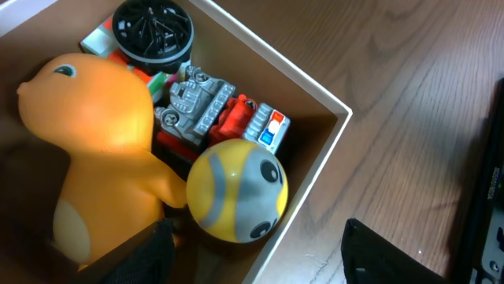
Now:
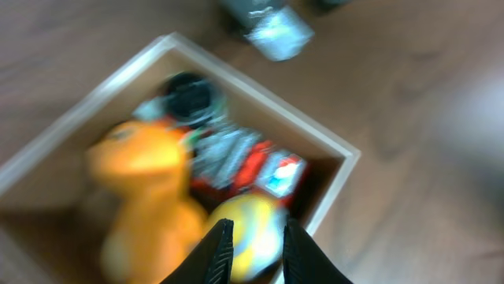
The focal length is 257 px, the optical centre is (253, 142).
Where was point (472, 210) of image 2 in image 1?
[428, 168]
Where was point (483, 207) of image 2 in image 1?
[436, 166]
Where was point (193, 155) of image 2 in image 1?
[161, 104]
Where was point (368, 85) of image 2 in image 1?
[344, 43]
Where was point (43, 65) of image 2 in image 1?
out of view
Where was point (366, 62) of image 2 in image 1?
[342, 19]
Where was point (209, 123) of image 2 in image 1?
[182, 64]
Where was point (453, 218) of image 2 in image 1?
[414, 176]
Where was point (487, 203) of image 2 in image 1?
[439, 162]
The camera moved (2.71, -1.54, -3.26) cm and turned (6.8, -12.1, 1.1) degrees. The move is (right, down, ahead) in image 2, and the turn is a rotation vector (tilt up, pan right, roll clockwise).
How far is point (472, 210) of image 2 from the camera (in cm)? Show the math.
In image 1: (428, 168)
Lens distortion: small
With the camera's turn undone = (428, 168) rotated by (-6.8, 12.1, -1.1) degrees = (529, 203)
Parallax in x = 529 - 472 = 57 px
Pixels from centre = 529 - 253 = 276 px
Depth = (focal length * move right - pixels from centre * move ahead) / parallax = (257 * 2.71 - 276 * (-3.26)) / 57 = (696.47 - (-899.76)) / 57 = 1596.23 / 57 = 28.0 cm
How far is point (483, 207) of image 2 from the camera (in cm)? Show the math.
In image 1: (436, 166)
Lens distortion: small
With the camera's turn undone = (436, 166) rotated by (-6.8, 12.1, -1.1) degrees = (540, 201)
Parallax in x = 540 - 483 = 57 px
Pixels from centre = 540 - 253 = 287 px
Depth = (focal length * move right - pixels from centre * move ahead) / parallax = (257 * 2.71 - 287 * (-3.26)) / 57 = (696.47 - (-935.62)) / 57 = 1632.09 / 57 = 28.6 cm
